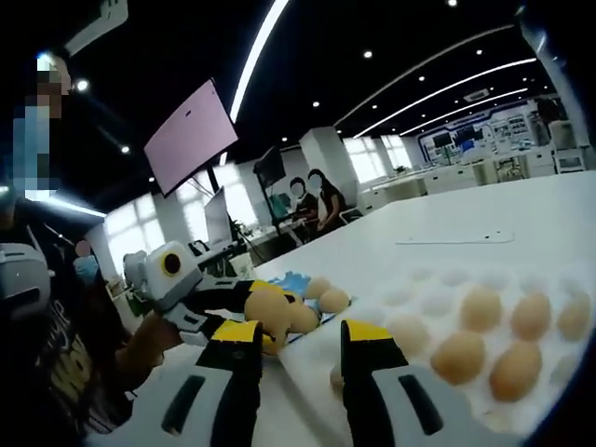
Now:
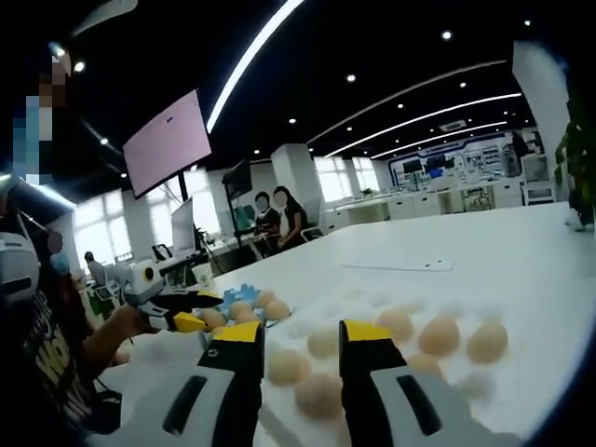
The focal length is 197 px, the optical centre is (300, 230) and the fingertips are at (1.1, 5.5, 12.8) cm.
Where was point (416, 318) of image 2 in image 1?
[498, 295]
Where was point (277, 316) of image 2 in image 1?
[335, 306]
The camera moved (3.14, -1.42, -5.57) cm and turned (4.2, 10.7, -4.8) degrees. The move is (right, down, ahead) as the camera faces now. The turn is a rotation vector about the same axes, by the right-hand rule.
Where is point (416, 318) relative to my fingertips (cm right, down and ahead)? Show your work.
In image 1: (498, 295)
Lens distortion: too large to triangulate
Depth ~ 18.0 cm
Right of the camera ~ 13.2 cm
Down from the camera ~ 9.9 cm
Offset = (right, down, depth) - fingertips = (13.2, 9.9, 18.0) - (1.1, 5.5, 12.8) = (12.1, 4.4, 5.2) cm
Between the fingers? no
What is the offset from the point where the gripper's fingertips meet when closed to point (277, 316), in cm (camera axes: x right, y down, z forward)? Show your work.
In image 1: (335, 306)
Lens distortion: too large to triangulate
Depth ~ 26.8 cm
Right of the camera ~ -3.3 cm
Down from the camera ~ 12.5 cm
Offset = (right, down, depth) - fingertips = (-3.3, 12.5, 26.8) - (1.1, 5.5, 12.8) = (-4.4, 7.0, 14.0) cm
Between the fingers? no
